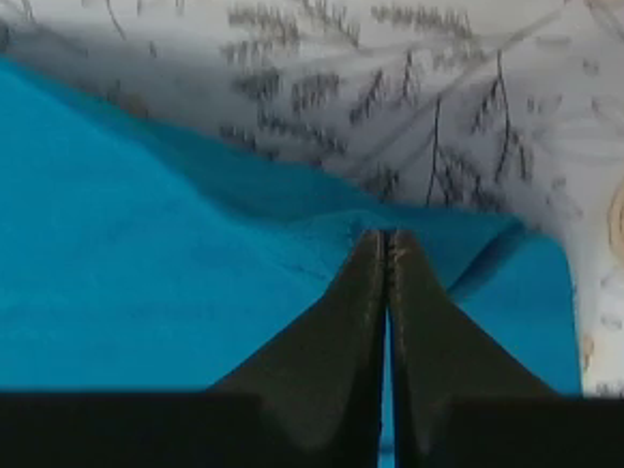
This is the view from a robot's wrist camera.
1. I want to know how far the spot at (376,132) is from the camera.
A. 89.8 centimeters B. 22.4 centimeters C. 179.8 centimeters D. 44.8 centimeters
B
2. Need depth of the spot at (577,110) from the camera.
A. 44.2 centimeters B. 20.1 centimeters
B
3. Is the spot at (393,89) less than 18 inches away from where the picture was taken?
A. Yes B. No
A
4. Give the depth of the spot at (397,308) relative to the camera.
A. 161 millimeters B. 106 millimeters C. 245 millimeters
B
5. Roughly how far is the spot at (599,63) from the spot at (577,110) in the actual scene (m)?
0.013 meters
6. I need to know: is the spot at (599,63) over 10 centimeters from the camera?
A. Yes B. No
A
